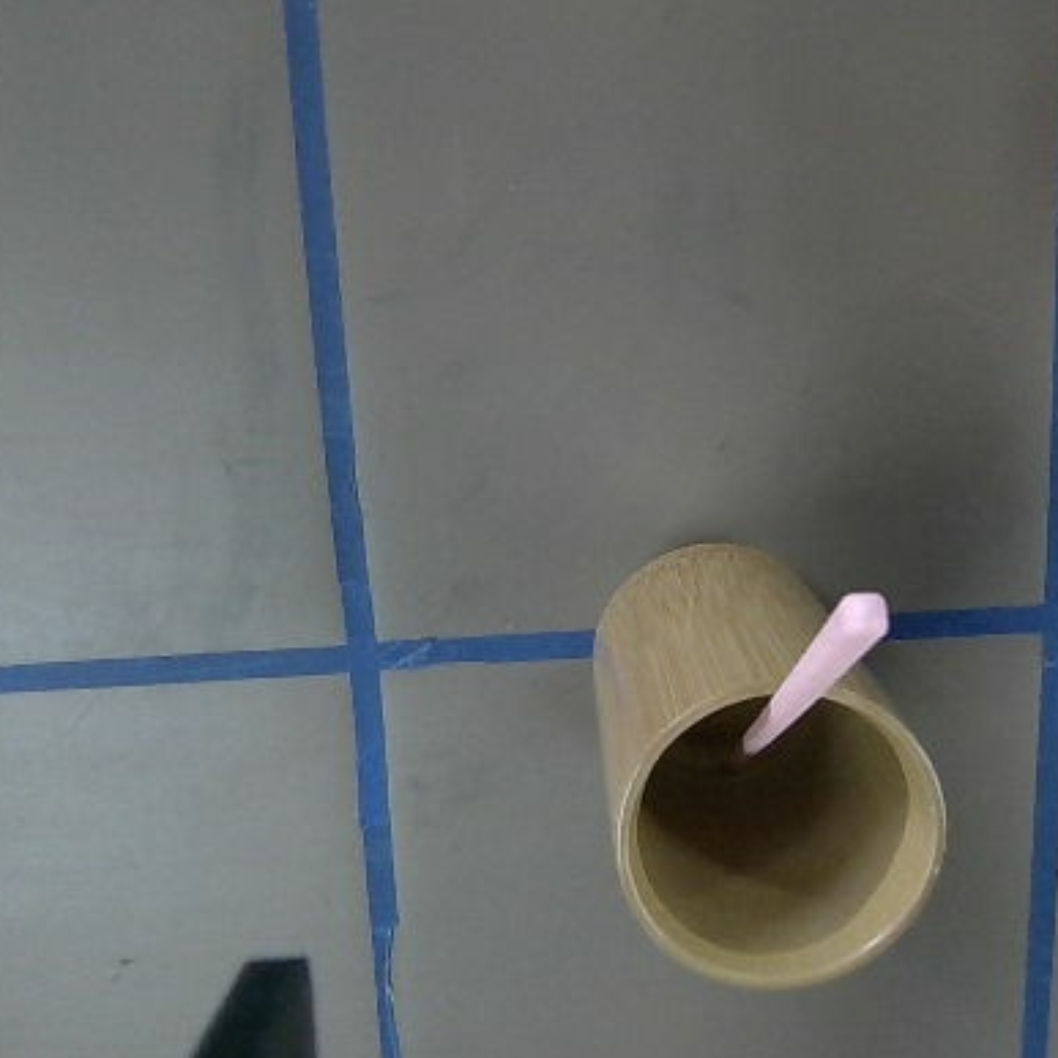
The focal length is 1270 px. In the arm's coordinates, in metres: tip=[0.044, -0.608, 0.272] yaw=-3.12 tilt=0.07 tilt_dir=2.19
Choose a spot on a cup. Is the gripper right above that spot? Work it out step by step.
Cup: pixel (785, 862)
Spot straight below the gripper: (603, 558)
Offset right in the picture ≈ 0.047 m
Offset up in the picture ≈ -0.076 m
Picture right, in the arm's axes = (cos(yaw), sin(yaw)) = (cos(-3.12), sin(-3.12)) = (-1.000, -0.022)
Picture up, in the arm's axes = (-sin(yaw), cos(yaw)) = (0.022, -1.000)
Move = offset right × picture right + offset up × picture up = 0.047 × (-1.000, -0.022) + (-0.076) × (0.022, -1.000) = (-0.049, 0.075) m
New position = tip + move = (0.044, -0.608) + (-0.049, 0.075) = (-0.005, -0.533) m
Distance to move = √((-0.049)² + 0.075²) = 0.090 m
Lined up (within 0.02 m)? 0.090 ≥ 0.02, so no
